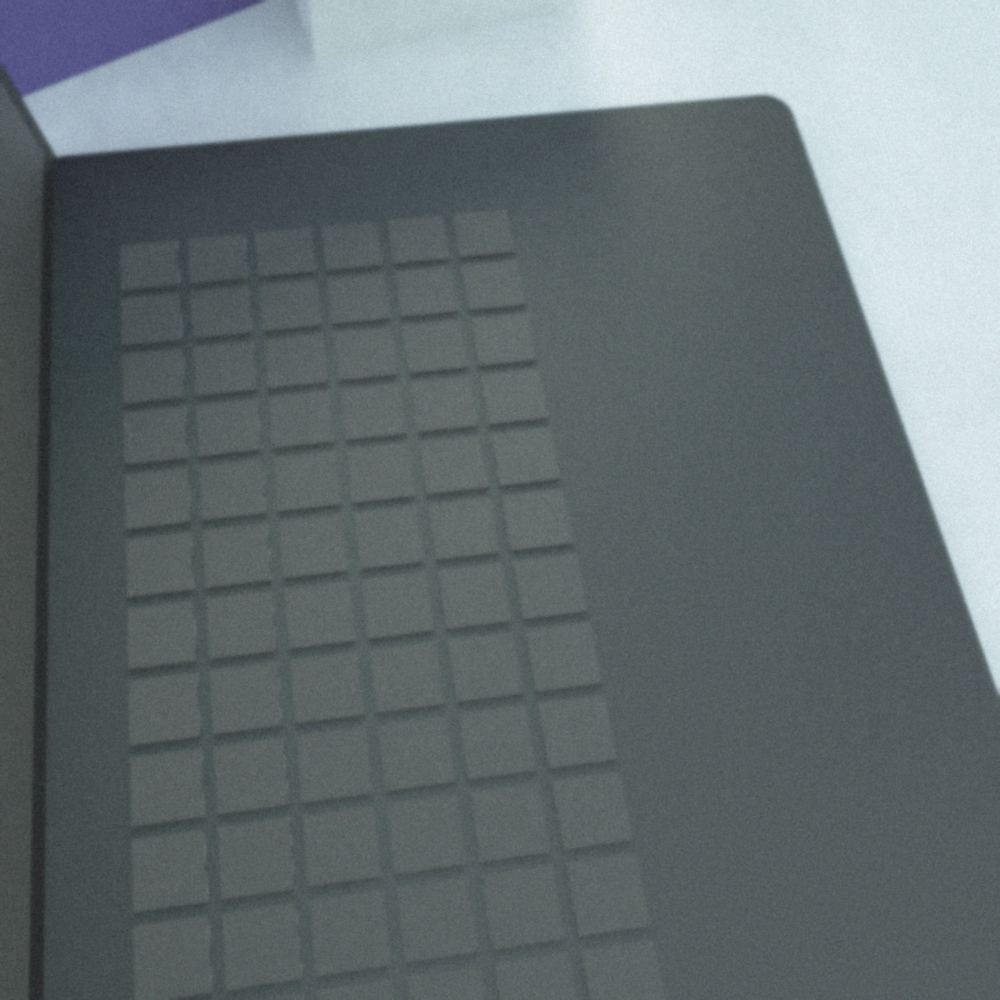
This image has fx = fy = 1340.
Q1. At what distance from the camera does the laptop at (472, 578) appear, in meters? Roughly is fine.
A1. 0.33

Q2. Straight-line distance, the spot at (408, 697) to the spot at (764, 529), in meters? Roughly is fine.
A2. 0.10

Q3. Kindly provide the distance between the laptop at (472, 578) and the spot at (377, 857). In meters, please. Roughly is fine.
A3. 0.07

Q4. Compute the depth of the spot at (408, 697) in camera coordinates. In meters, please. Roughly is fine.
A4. 0.32

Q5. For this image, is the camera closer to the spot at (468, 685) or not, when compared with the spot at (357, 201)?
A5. Yep

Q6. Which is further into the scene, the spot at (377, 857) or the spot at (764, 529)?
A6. spot at (764, 529)

